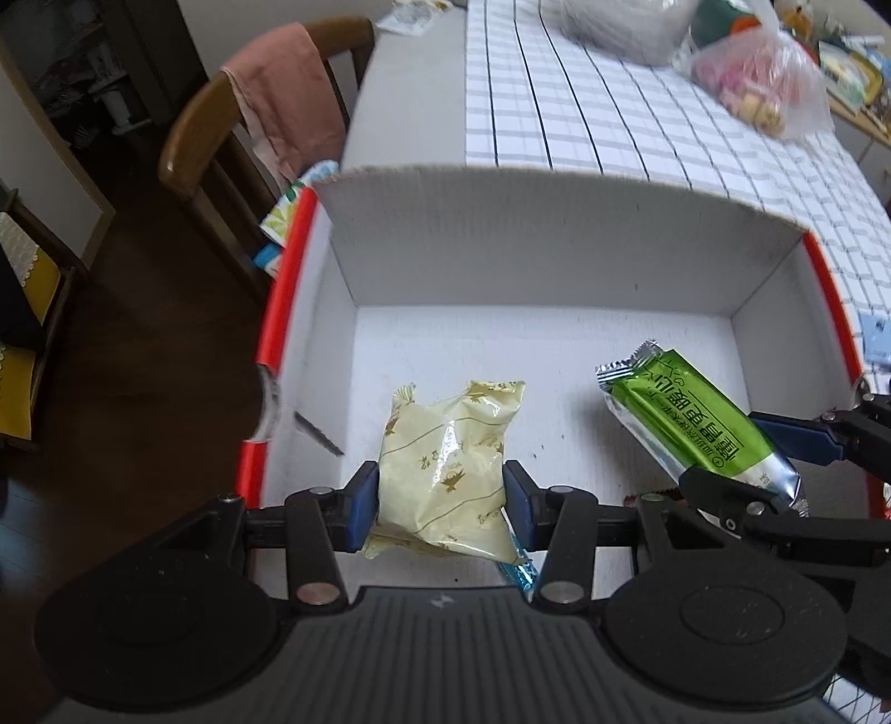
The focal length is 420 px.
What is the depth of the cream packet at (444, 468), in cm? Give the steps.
Real size ≈ 5.1 cm
Edge pixels: (444, 400), (444, 553)
Size in the image = 553 − 400 = 153 px
Depth = focal length × real size ÷ size in the image = 420 × 5.1 ÷ 153 = 14.0 cm
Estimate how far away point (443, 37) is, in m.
0.44
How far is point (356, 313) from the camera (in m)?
0.27
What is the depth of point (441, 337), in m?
0.26
